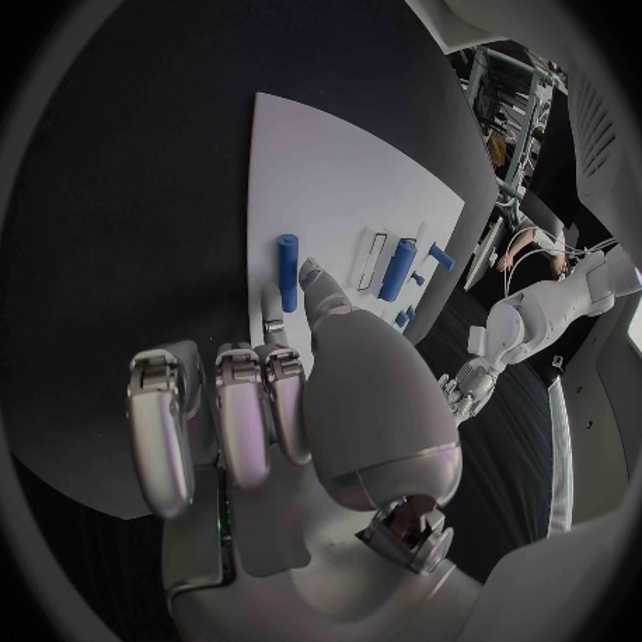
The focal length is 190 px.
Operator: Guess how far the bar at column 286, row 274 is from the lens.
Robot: Around 0.128 m
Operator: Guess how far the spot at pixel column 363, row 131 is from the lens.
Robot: Around 0.113 m
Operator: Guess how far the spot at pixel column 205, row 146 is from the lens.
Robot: Around 0.070 m
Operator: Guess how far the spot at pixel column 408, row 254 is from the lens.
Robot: Around 0.187 m
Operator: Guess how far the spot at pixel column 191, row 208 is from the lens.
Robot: Around 0.083 m
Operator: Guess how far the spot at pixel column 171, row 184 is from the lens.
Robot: Around 0.070 m
